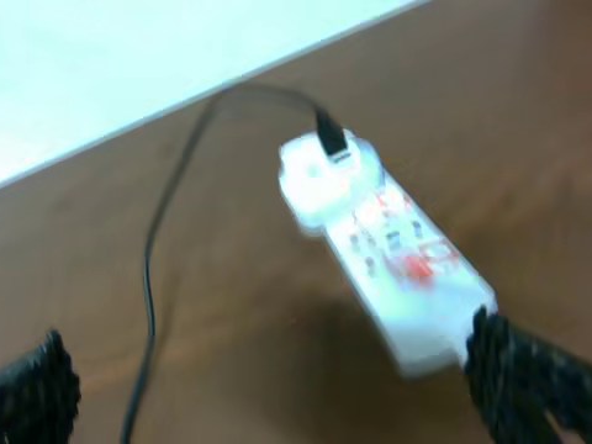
> Do you think the spot at (216, 196) or the spot at (217, 306) is closer to the camera?
the spot at (217, 306)
> Is the spot at (197, 37) in front of the spot at (438, 408), as seen from the camera? Reply YES or NO.
NO
> I want to know how far the spot at (512, 270) is from the camera. (in cm) Roughly is fine.
~26 cm
